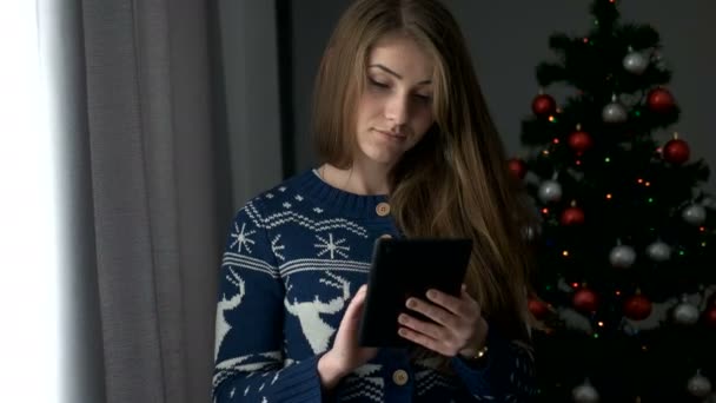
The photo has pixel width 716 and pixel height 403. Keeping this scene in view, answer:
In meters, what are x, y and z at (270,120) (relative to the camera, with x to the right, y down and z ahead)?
(-0.26, -0.24, 2.65)

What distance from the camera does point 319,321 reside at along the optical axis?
4.69 ft

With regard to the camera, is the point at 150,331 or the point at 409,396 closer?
the point at 409,396

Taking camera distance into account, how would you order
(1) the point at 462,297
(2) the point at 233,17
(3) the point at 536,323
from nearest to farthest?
(1) the point at 462,297 < (3) the point at 536,323 < (2) the point at 233,17

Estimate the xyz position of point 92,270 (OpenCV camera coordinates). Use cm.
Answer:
(-47, 12, 160)

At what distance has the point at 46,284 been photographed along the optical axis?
152 centimetres

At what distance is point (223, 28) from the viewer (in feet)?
8.16

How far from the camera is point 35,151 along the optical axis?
1.51 metres

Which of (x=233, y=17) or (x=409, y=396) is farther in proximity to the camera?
(x=233, y=17)

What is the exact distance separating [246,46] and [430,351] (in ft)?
4.64

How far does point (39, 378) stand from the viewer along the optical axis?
4.94 feet

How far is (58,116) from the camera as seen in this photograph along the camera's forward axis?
1549mm

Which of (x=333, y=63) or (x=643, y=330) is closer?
(x=333, y=63)

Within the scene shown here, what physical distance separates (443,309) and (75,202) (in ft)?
2.25

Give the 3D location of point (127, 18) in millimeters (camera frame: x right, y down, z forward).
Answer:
(-426, -339, 1678)

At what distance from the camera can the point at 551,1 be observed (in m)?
3.51

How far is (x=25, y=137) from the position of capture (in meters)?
1.48

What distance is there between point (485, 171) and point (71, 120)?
71 centimetres

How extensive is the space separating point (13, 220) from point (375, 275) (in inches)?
24.6

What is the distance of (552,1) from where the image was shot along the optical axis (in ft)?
11.5

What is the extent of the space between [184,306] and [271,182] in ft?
2.45

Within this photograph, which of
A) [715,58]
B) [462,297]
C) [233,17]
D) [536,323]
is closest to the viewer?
[462,297]

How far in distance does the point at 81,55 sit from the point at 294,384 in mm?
693
